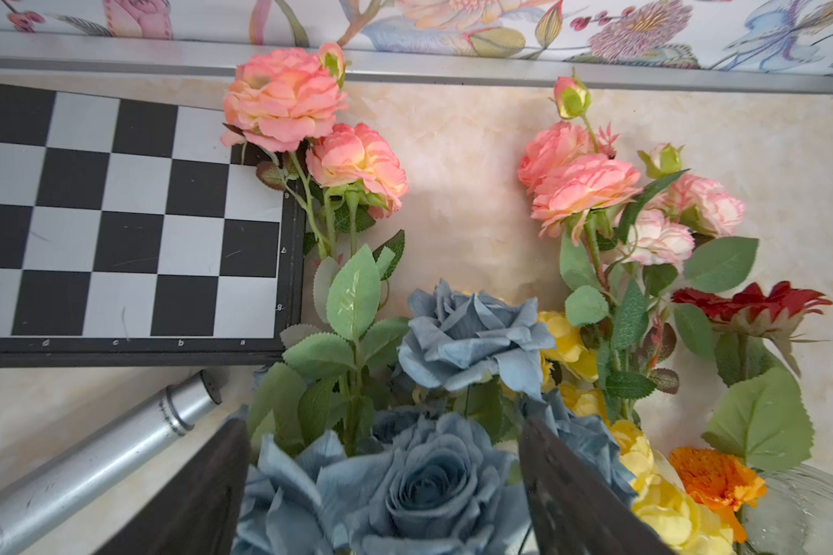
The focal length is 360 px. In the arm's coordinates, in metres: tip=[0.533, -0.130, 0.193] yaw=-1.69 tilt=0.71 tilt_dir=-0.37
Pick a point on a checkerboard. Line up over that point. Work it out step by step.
Checkerboard: at (86, 238)
Going straight down, the gripper lands at: (345, 377)
Gap right in the image ≈ -0.155 m
Gap up in the image ≈ 0.076 m
Image right, in the arm's axes = (cos(yaw), sin(yaw)) = (cos(-1.69), sin(-1.69)) = (-0.119, -0.993)
Image up, in the arm's axes = (-sin(yaw), cos(yaw)) = (0.993, -0.119)
Move = gap right × image right + gap up × image up = -0.155 × (-0.119, -0.993) + 0.076 × (0.993, -0.119) = (0.094, 0.145) m
Goal = tip + move = (0.533, -0.130) + (0.094, 0.145) = (0.627, 0.015) m
Length of the move = √(0.094² + 0.145²) = 0.173 m
Already lined up (within 0.02 m)? 0.173 ≥ 0.02, so no
